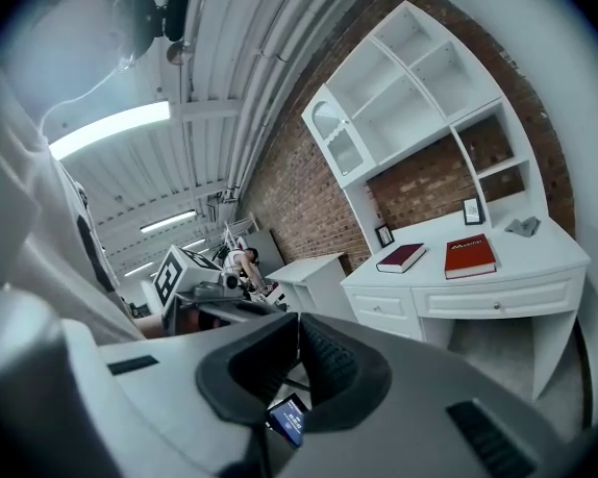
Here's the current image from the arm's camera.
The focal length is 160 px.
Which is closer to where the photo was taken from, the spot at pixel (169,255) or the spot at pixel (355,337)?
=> The spot at pixel (355,337)
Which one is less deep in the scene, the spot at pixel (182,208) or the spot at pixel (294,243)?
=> The spot at pixel (294,243)
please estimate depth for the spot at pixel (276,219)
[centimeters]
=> 266.4 cm
